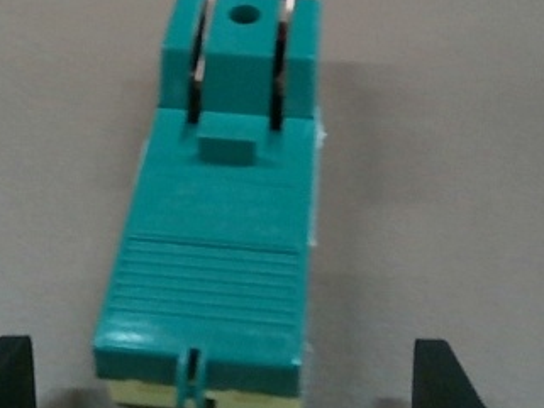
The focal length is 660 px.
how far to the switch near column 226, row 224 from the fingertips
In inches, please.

1.7 in

